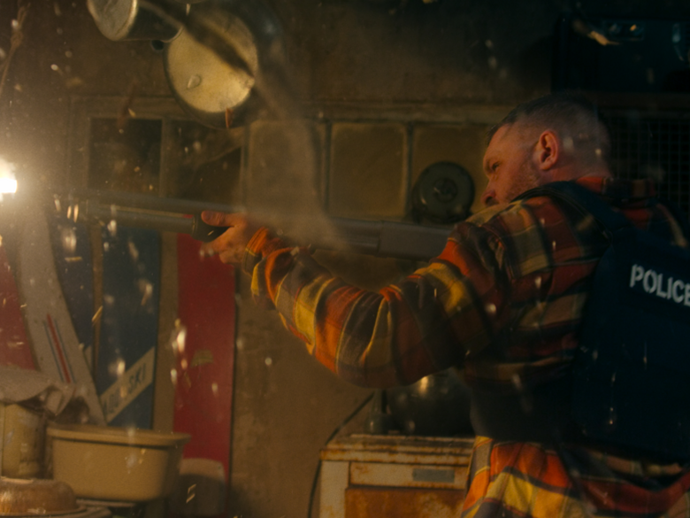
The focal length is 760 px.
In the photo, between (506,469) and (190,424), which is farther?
(190,424)

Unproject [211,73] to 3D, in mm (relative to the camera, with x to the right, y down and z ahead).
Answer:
(-526, -730, 2982)

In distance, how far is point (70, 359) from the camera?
3.41 m

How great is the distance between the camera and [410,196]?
3.64 meters

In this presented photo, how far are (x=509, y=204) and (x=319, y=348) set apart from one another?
0.33 metres

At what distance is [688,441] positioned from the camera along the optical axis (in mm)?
1083

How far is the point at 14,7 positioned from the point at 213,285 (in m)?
1.62

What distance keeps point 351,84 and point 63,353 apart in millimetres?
1847

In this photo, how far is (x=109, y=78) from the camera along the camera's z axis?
374cm

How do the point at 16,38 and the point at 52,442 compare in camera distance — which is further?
the point at 16,38

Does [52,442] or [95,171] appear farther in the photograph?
[95,171]

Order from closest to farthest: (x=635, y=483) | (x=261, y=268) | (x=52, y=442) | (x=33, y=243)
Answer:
(x=635, y=483)
(x=261, y=268)
(x=52, y=442)
(x=33, y=243)

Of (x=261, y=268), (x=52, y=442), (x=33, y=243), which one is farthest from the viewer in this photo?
(x=33, y=243)

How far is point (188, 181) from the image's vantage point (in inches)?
145

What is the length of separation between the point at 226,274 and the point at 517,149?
259 cm

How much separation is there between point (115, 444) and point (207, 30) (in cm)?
160

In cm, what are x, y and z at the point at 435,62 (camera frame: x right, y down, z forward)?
(44, -95, 369)

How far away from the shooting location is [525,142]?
1193 mm

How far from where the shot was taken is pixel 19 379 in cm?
287

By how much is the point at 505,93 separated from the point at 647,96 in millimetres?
666

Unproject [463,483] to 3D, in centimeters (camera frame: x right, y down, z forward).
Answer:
(40, 77, 262)

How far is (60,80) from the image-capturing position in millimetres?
3712

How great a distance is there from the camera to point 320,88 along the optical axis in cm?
368
